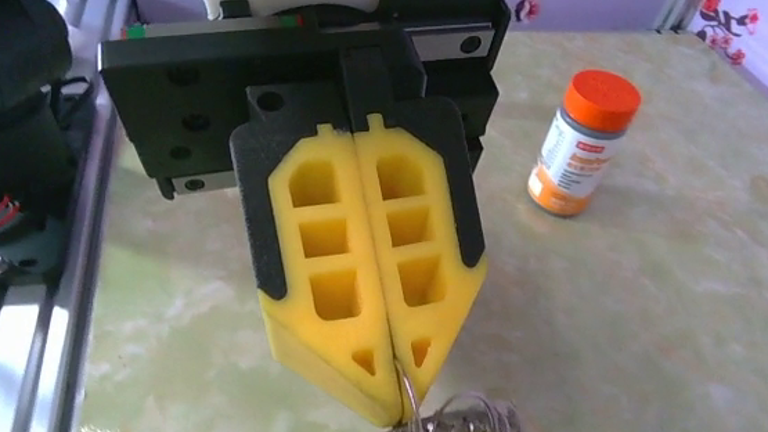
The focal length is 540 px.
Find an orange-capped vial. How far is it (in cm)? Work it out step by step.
Location: (602, 100)
Endpoints: (548, 211), (614, 74)
Apparent size = sqrt((614 - 548)**2 + (211 - 74)**2) = 152 px
Actual size ~ 11.5 cm
Distance = focal length * actual size / apparent size = 540 * 11.5 / 152 = 40.9 cm
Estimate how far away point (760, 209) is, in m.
0.495
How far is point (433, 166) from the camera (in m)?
0.121
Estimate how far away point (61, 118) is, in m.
0.439
